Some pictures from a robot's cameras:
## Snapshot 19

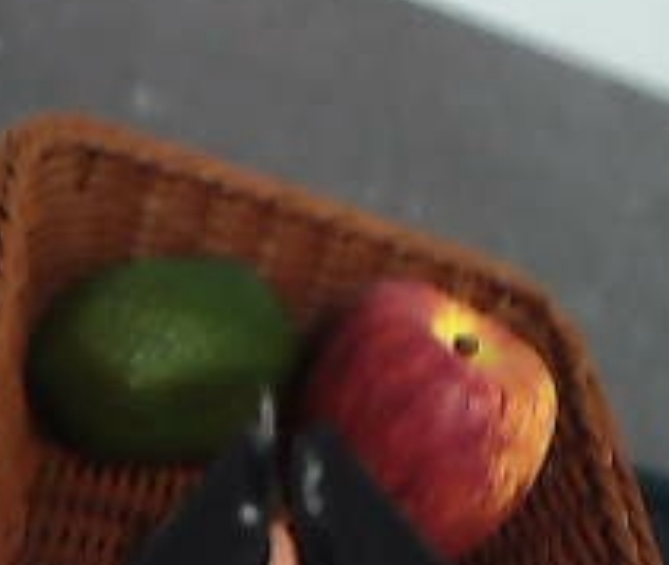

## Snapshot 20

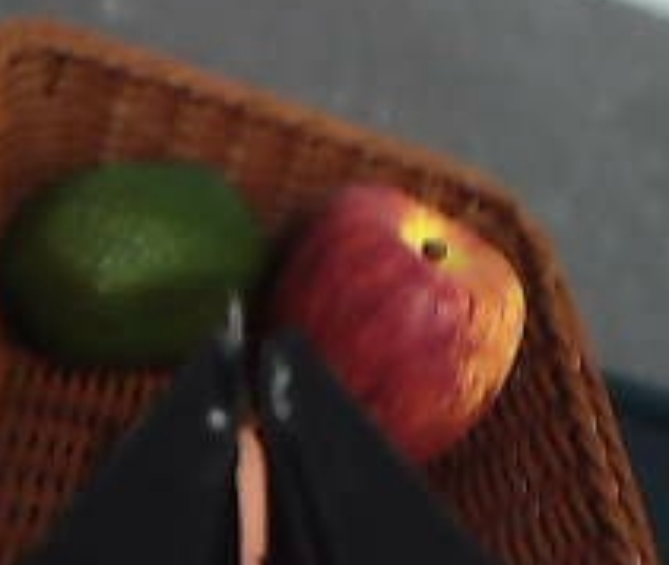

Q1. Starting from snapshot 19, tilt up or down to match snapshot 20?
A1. Down

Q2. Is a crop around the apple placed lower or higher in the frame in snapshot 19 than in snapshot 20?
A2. Lower

